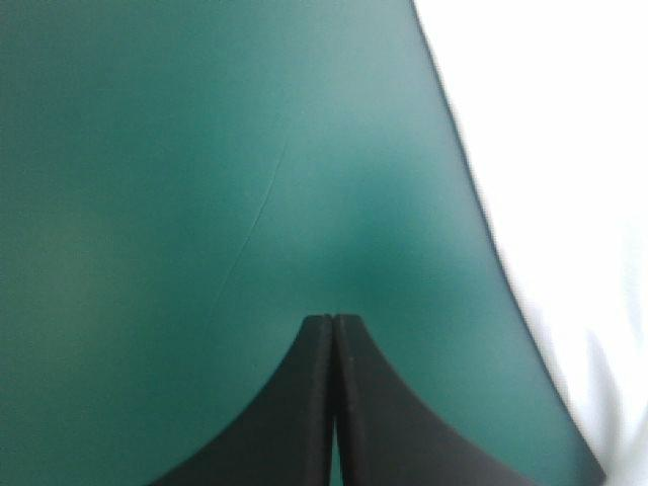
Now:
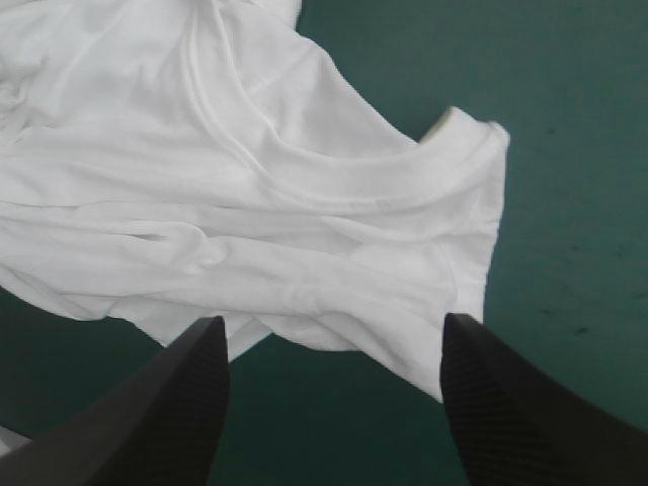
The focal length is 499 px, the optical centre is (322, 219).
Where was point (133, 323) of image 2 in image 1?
out of view
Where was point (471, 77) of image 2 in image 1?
out of view
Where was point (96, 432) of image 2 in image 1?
on the gripper
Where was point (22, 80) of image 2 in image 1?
out of view
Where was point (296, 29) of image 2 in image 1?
out of view
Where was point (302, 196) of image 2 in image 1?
out of view
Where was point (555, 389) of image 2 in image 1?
on the gripper
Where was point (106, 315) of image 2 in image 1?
out of view
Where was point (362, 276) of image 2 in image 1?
out of view
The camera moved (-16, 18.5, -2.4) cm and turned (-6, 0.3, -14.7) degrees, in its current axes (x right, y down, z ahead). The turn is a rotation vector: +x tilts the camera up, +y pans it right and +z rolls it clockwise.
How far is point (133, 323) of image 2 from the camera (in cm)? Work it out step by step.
Match in image 1: out of view, so can't triangulate
Depth ≈ 27.9 cm
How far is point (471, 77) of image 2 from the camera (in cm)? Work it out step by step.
Match in image 1: out of view, so can't triangulate
Depth ≈ 23.7 cm
